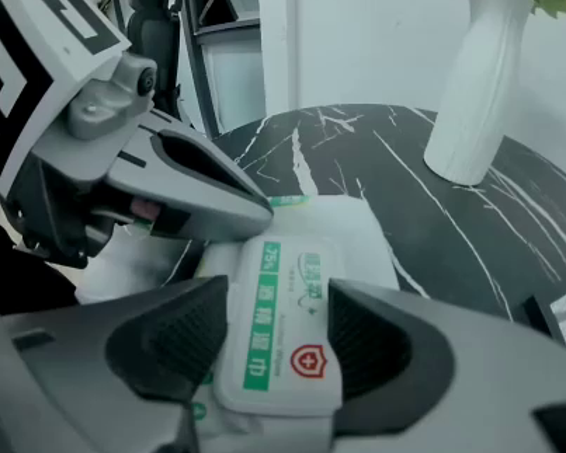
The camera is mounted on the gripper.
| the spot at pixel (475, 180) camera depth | 8.6 in. |
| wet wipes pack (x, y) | (351, 234) |
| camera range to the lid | 4.4 in. |
